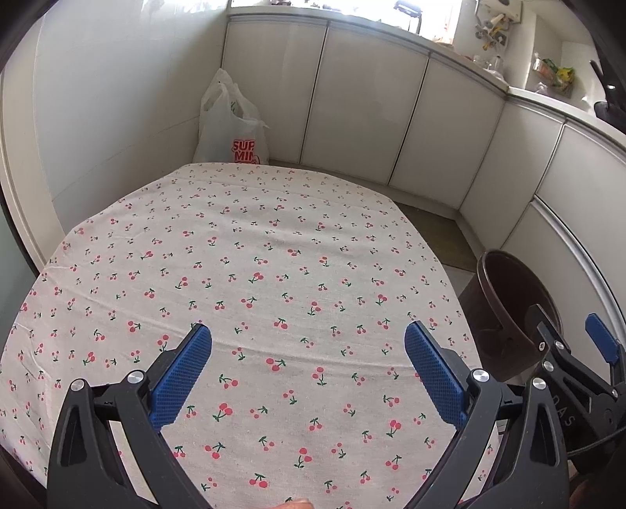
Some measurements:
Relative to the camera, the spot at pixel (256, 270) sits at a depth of 28.1 centimetres.
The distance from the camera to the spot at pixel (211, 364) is 18.9 centimetres.
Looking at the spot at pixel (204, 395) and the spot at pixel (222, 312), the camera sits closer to the spot at pixel (204, 395).
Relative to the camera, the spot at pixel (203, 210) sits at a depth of 34.7 centimetres.
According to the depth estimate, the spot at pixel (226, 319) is 22.6 centimetres from the camera.
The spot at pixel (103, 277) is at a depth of 22.0 centimetres.
